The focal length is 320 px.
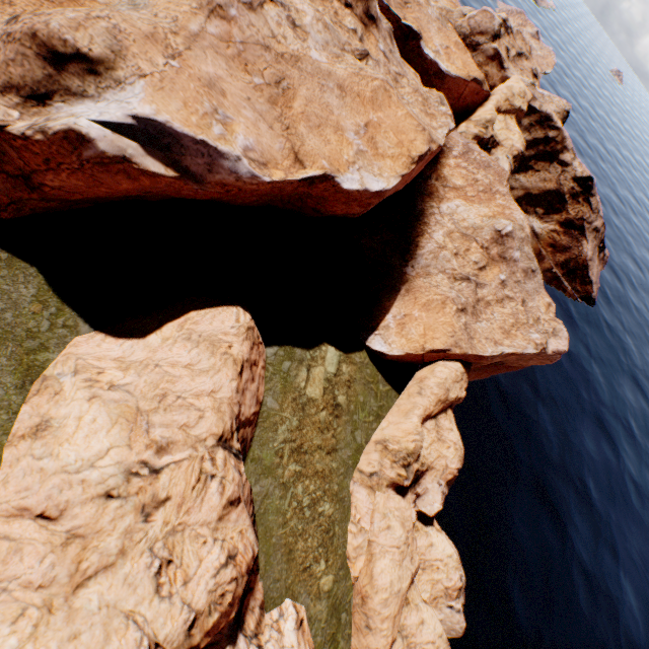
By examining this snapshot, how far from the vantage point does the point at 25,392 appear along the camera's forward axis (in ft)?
41.1

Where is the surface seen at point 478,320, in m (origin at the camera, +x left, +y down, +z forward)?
(-14.44, -0.33, 30.50)

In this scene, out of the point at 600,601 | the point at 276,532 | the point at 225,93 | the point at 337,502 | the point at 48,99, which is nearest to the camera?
the point at 48,99

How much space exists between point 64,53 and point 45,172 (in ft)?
14.7

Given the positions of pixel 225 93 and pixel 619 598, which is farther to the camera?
pixel 619 598

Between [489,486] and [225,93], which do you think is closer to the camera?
[225,93]

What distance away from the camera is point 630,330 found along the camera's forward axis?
6519 cm

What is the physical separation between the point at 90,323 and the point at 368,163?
1802cm

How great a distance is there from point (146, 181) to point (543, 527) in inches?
1758

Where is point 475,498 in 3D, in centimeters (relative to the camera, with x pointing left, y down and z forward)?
(-1397, 1613, 3009)

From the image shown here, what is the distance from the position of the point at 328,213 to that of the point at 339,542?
21.9 meters

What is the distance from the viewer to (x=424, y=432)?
2497 centimetres

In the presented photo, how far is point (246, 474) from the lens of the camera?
1739 cm

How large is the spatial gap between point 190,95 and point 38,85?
525 centimetres

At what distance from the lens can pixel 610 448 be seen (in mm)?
45500

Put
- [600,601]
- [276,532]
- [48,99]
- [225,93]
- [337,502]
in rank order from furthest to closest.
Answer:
[600,601] → [337,502] → [276,532] → [225,93] → [48,99]

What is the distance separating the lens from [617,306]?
6600cm

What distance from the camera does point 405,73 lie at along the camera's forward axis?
112ft

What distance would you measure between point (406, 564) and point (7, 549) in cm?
2028

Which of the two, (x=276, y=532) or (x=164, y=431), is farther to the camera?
(x=276, y=532)

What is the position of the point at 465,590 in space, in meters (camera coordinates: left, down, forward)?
(-11.44, 21.53, 26.25)

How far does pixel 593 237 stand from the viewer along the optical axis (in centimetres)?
5659

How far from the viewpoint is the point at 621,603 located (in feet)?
116
